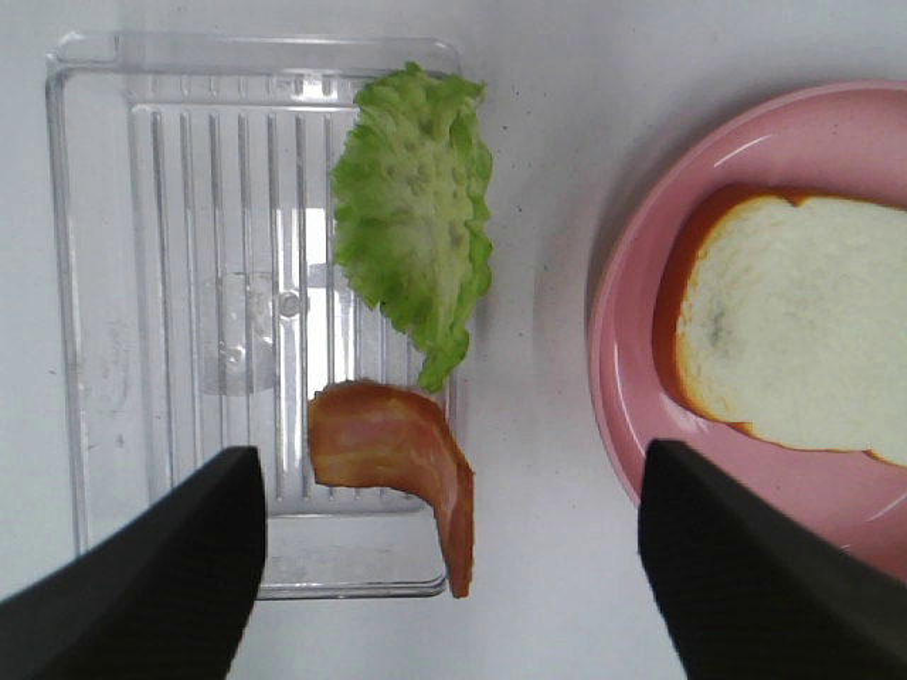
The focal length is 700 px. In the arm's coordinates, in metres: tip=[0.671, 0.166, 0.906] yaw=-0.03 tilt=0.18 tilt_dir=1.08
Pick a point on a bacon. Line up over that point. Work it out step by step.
Bacon: at (376, 435)
Spot straight below the gripper: (410, 307)
Gap right in the image: about -0.013 m
Gap up in the image: about -0.056 m
Image right, in the arm's axes = (cos(yaw), sin(yaw)) = (cos(-0.03), sin(-0.03)) = (1.000, -0.030)
Image up, in the arm's axes = (-sin(yaw), cos(yaw)) = (0.030, 1.000)
Move = gap right * image right + gap up * image up = -0.013 * (1.000, -0.030) + (-0.056) * (0.030, 1.000) = (-0.015, -0.056) m
Goal = tip + move = (0.671, 0.166) + (-0.015, -0.056) = (0.656, 0.110) m
Length of the move = sqrt((-0.015)^2 + (-0.056)^2) = 0.058 m
Lined up to begin with (within 0.02 m)? 0.058 >= 0.02, so no
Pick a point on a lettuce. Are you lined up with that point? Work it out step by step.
Lettuce: at (411, 176)
Spot straight below the gripper: (410, 307)
Gap right in the image: about -0.001 m
Gap up in the image: about 0.051 m
Image right, in the arm's axes = (cos(yaw), sin(yaw)) = (cos(-0.03), sin(-0.03)) = (1.000, -0.030)
Image up, in the arm's axes = (-sin(yaw), cos(yaw)) = (0.030, 1.000)
Move = gap right * image right + gap up * image up = -0.001 * (1.000, -0.030) + 0.051 * (0.030, 1.000) = (0.001, 0.051) m
Goal = tip + move = (0.671, 0.166) + (0.001, 0.051) = (0.672, 0.217) m
Length of the move = sqrt(0.001^2 + 0.051^2) = 0.051 m
Lined up (within 0.02 m)? 0.051 >= 0.02, so no
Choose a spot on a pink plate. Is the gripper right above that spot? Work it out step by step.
Pink plate: at (832, 138)
Spot straight below the gripper: (410, 307)
Gap right in the image: about 0.167 m
Gap up in the image: about 0.070 m
Image right, in the arm's axes = (cos(yaw), sin(yaw)) = (cos(-0.03), sin(-0.03)) = (1.000, -0.030)
Image up, in the arm's axes = (-sin(yaw), cos(yaw)) = (0.030, 1.000)
Move = gap right * image right + gap up * image up = 0.167 * (1.000, -0.030) + 0.070 * (0.030, 1.000) = (0.169, 0.065) m
Goal = tip + move = (0.671, 0.166) + (0.169, 0.065) = (0.840, 0.231) m
Length of the move = sqrt(0.169^2 + 0.065^2) = 0.181 m
Lined up (within 0.02 m)? 0.181 >= 0.02, so no
